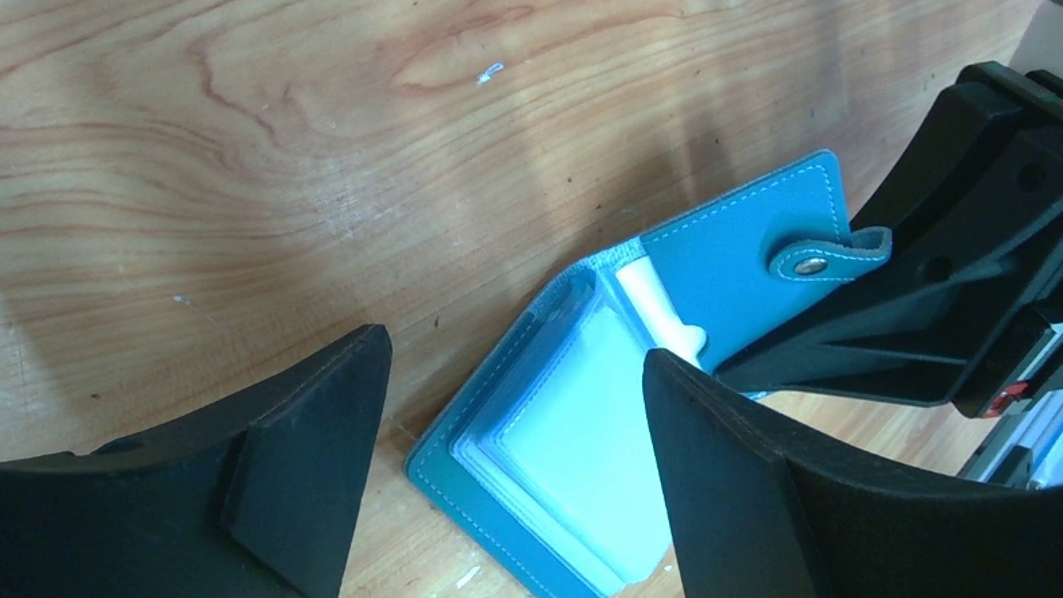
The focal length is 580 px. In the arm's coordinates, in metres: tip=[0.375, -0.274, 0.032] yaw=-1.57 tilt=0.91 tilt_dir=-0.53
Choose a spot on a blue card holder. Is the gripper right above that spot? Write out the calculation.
Blue card holder: pixel (532, 466)
Where the gripper would land: (461, 335)
Offset right in the image ≈ 0.013 m
Offset up in the image ≈ -0.036 m
Image right, in the arm's axes = (cos(yaw), sin(yaw)) = (cos(-1.57), sin(-1.57)) = (0.001, -1.000)
Image up, in the arm's axes = (-sin(yaw), cos(yaw)) = (1.000, 0.001)
Move = offset right × image right + offset up × image up = 0.013 × (0.001, -1.000) + (-0.036) × (1.000, 0.001) = (-0.036, -0.013) m
Target = tip + move = (0.375, -0.274) + (-0.036, -0.013) = (0.339, -0.287) m
Distance to move = √((-0.036)² + (-0.013)²) = 0.038 m
Lined up (within 0.02 m)? 0.038 ≥ 0.02, so no
